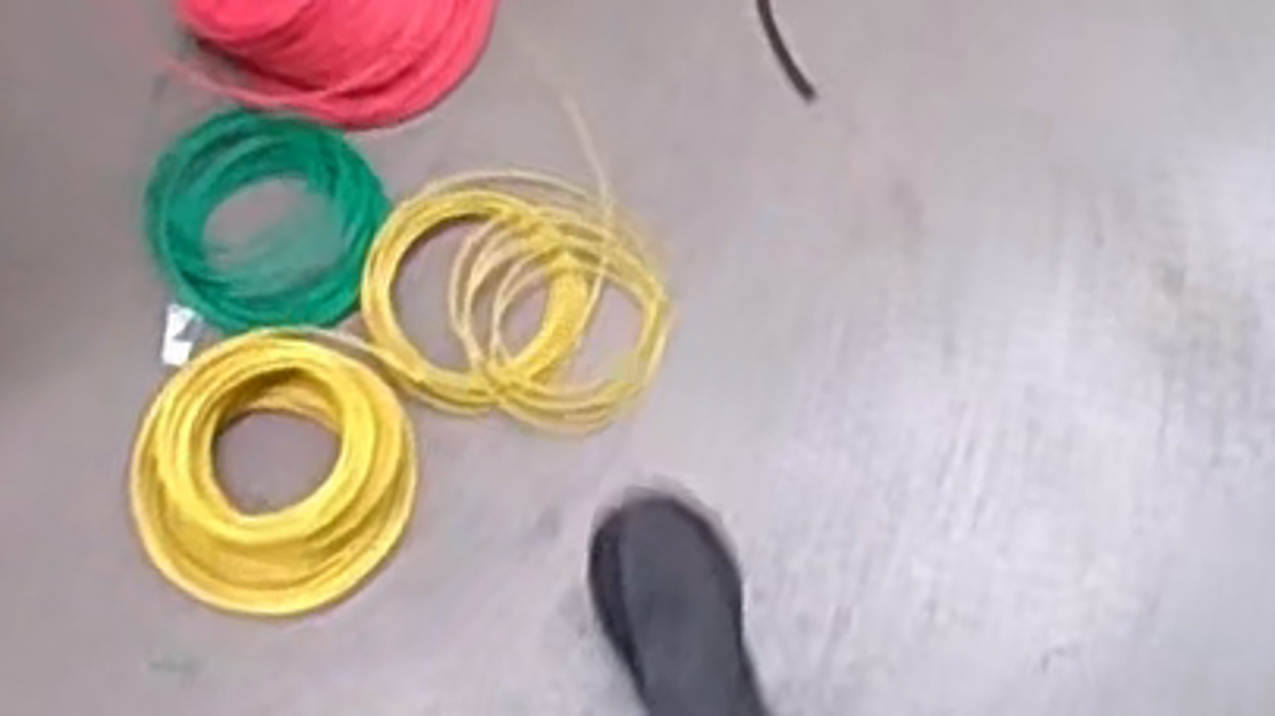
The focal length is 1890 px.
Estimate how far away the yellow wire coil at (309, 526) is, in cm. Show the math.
Edges: (126, 478), (419, 478)
Actual size ≈ 23.2 cm
Size in the image = 419 - 126 = 293 px
Distance from the camera = focal length · actual size / size in the image = 1890 · 23.2 / 293 = 149.7 cm
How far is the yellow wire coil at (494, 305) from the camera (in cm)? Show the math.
Edges: (358, 307), (671, 307)
Actual size ≈ 25.8 cm
Size in the image = 671 - 358 = 313 px
Distance from the camera = focal length · actual size / size in the image = 1890 · 25.8 / 313 = 155.8 cm
